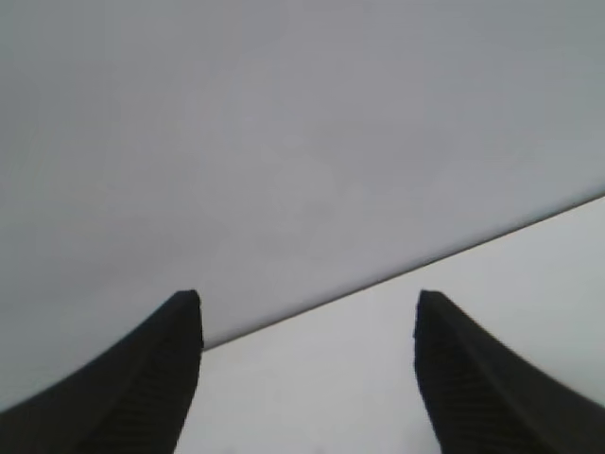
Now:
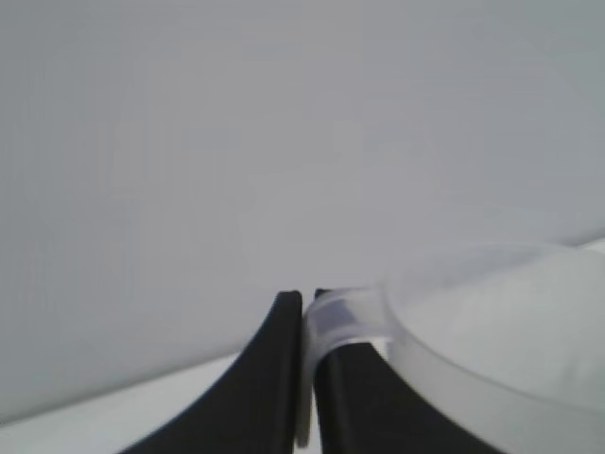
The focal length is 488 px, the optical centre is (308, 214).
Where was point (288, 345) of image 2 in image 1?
on the gripper
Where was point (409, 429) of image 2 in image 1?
on the gripper
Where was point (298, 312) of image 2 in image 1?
on the gripper
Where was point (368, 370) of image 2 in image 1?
on the gripper
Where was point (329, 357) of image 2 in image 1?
on the gripper
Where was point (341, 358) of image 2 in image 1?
on the gripper
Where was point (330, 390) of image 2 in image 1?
on the gripper
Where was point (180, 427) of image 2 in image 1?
on the gripper
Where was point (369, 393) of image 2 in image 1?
on the gripper
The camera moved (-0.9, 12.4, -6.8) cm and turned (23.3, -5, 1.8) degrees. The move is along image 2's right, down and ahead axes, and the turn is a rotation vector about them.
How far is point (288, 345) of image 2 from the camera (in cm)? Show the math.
Same point in image 1: it moves with the camera, so can't triangulate
Depth ≈ 9.2 cm
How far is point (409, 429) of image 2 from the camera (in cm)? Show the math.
Same point in image 1: it moves with the camera, so can't triangulate
Depth ≈ 6.6 cm
